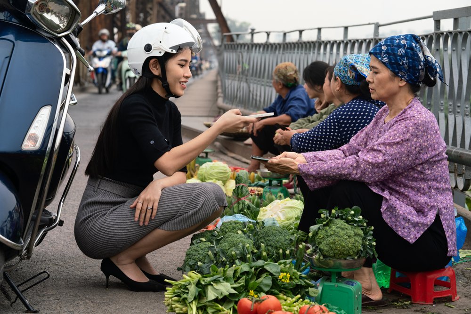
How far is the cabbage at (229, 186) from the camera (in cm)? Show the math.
Edges: (233, 179), (227, 195)
Physical span ≈ 17.7 cm
Span in pixels = √((233 - 227)² + (195 - 179)²) = 17 px
Focal length ≈ 600 px
Depth = focal length × physical span / span in pixels = 600 × 17.7 / 17 = 624.7 cm
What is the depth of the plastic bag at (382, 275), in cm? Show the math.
Edges: (382, 262), (380, 287)
Physical span ≈ 15.5 cm
Span in pixels = √((382 - 380)² + (287 - 262)²) = 25 px
Depth = focal length × physical span / span in pixels = 600 × 15.5 / 25 = 372.0 cm
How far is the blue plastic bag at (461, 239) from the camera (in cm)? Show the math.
Edges: (459, 216), (457, 262)
Physical span ≈ 28.5 cm
Span in pixels = √((459 - 457)² + (262 - 216)²) = 46 px
Depth = focal length × physical span / span in pixels = 600 × 28.5 / 46 = 371.7 cm
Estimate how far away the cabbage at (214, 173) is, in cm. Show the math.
Edges: (197, 170), (231, 173)
Physical span ≈ 34.3 cm
Span in pixels = √((231 - 197)² + (173 - 170)²) = 34 px
Depth = focal length × physical span / span in pixels = 600 × 34.3 / 34 = 605.3 cm
